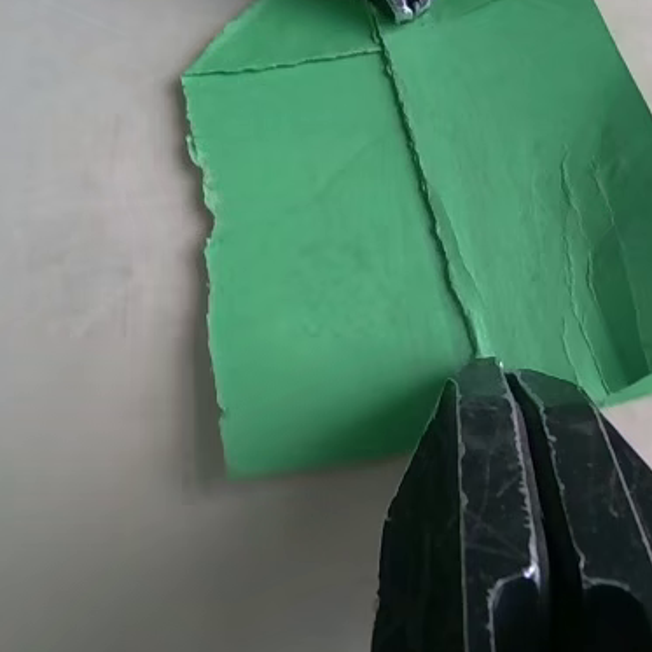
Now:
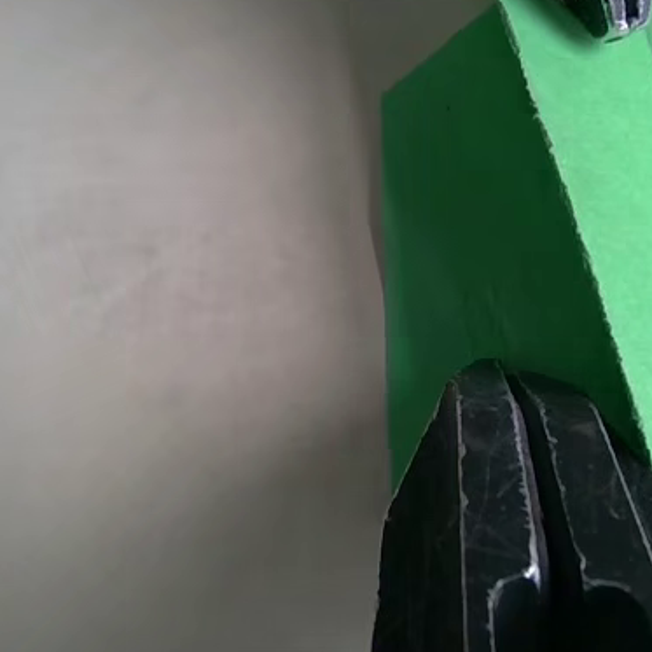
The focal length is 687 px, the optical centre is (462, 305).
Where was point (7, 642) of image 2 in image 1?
[13, 627]
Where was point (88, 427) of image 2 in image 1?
[79, 431]
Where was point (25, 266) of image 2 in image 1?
[24, 284]
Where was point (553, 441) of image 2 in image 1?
on the gripper
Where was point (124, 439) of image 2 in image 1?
[112, 442]
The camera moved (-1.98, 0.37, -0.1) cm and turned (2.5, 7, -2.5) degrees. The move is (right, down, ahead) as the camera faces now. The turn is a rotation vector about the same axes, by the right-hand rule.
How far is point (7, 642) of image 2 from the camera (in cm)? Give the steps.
Same point in image 1: (13, 627)
Lens distortion: too large to triangulate
Depth ≈ 9.1 cm
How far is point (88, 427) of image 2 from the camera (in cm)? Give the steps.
Same point in image 1: (79, 431)
Lens distortion: small
Without the rotation = (79, 431) rotated by (-2.5, -7, 2.5) degrees = (-50, 454)
Shift in x = -50 − 88 = -138 px
Pixels from centre = -50 − 462 = -512 px
Depth = (focal length × move right − pixels from centre × move ahead) ÷ shift = (687 × (-1.98) − (-512) × (-0.1)) ÷ (-138) = (-1360.26 − 51.2) ÷ (-138) = -1411.46 ÷ (-138) = 10.2 cm
